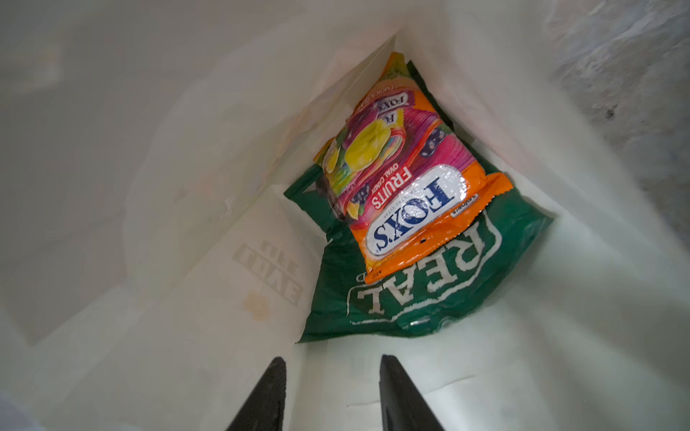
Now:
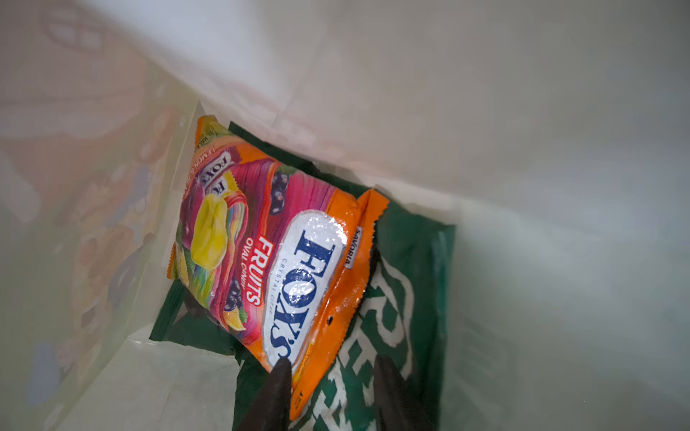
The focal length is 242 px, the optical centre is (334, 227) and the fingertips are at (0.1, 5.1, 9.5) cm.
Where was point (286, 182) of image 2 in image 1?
[441, 138]
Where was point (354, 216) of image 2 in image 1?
[479, 185]
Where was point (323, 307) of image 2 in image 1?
[420, 232]
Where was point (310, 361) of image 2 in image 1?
[394, 258]
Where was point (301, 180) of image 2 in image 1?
[453, 142]
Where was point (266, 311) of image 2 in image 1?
[381, 214]
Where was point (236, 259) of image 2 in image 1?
[377, 173]
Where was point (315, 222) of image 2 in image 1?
[450, 175]
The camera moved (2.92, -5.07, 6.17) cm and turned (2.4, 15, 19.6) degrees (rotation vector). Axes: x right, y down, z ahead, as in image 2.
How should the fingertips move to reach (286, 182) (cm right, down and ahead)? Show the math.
Same point in image 1: (441, 138)
Lens distortion: small, but non-square pixels can throw off triangulation
Depth by eye ≈ 14.1 cm
Right of the camera ≈ -2.8 cm
Down from the camera ≈ -2.4 cm
From the fingertips = (right, down, depth) - fingertips = (-2.8, -2.4, 14.1) - (0.1, 5.1, 9.5) = (-2.9, -7.5, 4.6) cm
Would the fingertips close on that exact spot? no
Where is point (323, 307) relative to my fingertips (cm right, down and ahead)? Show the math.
Same point in image 1: (420, 232)
Lens distortion: small
With the camera's turn undone = (420, 232) rotated by (-2.4, -15, -19.6) degrees = (353, 224)
Parallax in y = 224 - 307 = -83 px
Pixels from centre = 224 - 227 = -3 px
Depth = (focal length · move down - pixels from centre · move ahead) / parallax = (242 · (-5.07) - (-3) · 6.17) / (-83) = (-1226.94 - (-18.51)) / (-83) = -1208.43 / (-83) = 14.6 cm
Right of the camera ≈ -0.6 cm
Down from the camera ≈ 4.5 cm
From the fingertips = (right, down, depth) - fingertips = (-0.6, 4.5, 14.6) - (0.1, 5.1, 9.5) = (-0.7, -0.6, 5.1) cm
Would the fingertips close on that exact spot? no
